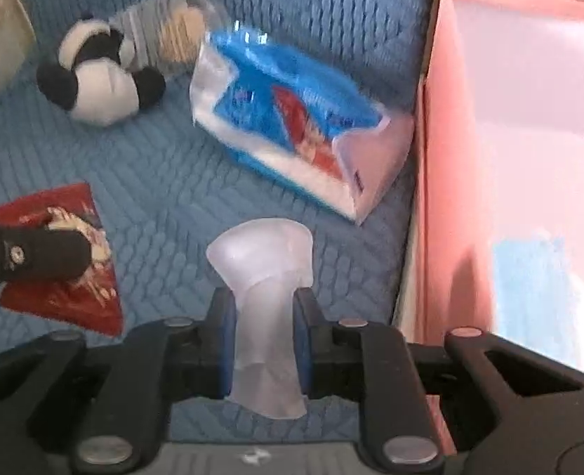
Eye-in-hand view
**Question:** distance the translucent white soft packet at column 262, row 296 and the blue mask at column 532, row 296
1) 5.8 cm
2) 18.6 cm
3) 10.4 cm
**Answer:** 2

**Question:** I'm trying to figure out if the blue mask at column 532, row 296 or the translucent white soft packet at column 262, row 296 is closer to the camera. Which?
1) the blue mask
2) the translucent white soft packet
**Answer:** 2

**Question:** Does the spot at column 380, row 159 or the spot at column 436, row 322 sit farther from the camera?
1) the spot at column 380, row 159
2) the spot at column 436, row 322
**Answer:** 1

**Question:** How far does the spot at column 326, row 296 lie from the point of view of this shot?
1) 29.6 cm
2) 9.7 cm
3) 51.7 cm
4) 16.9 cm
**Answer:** 1

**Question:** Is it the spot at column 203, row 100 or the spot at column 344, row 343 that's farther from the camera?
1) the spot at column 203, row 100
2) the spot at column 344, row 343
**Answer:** 1

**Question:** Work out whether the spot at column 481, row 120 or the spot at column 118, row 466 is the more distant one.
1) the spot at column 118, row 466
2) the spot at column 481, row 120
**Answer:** 2

